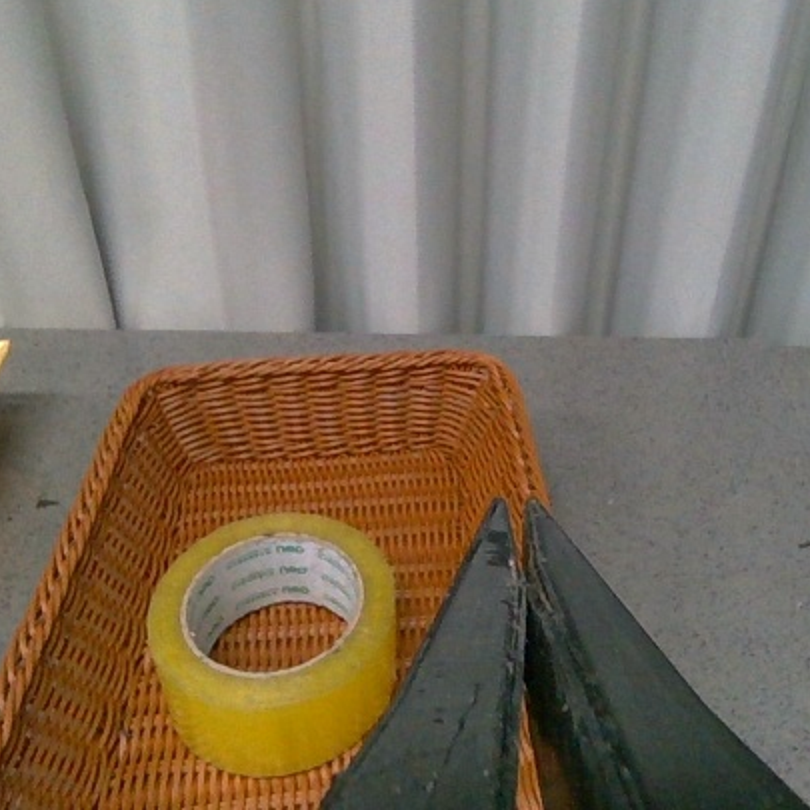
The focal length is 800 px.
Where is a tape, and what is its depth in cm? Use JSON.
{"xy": [283, 721], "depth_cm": 31.9}
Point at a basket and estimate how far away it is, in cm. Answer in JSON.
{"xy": [399, 445], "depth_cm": 52.4}
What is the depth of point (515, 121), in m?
0.610
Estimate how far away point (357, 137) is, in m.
0.606
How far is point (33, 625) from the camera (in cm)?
34.0
